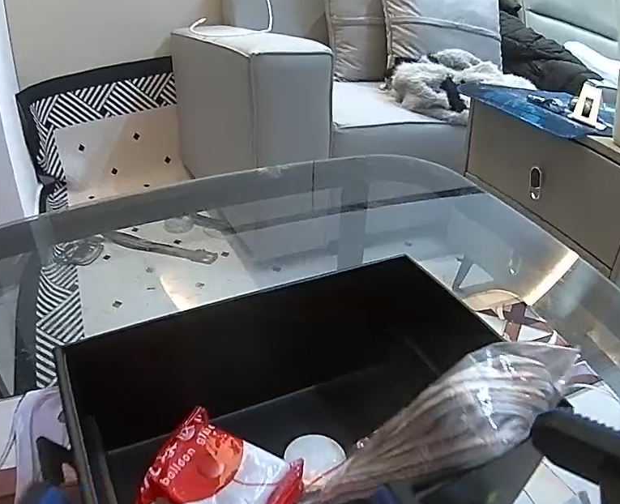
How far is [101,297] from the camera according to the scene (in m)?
0.376

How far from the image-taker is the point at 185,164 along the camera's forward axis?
5.552 ft

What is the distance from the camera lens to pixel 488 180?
0.960m

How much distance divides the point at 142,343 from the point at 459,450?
0.132 meters

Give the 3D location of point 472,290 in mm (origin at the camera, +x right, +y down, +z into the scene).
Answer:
(124, 25, 365)

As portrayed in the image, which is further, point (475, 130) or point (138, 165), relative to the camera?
point (138, 165)

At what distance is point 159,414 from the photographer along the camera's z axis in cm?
21.8

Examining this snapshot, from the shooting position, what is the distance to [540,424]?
9.8 cm

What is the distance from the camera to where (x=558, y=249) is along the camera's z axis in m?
0.442

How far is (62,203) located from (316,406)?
4.915 feet

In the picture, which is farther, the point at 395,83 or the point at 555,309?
the point at 395,83

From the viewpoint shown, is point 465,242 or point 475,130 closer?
point 465,242

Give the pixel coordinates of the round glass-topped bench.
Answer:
(303, 198)

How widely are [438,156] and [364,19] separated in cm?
56.4

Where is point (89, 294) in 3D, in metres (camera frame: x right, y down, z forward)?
(-0.178, 0.031, 0.375)

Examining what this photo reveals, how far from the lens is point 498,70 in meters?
1.347

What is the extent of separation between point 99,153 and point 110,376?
1562mm

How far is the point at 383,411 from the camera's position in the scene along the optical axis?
0.248 m
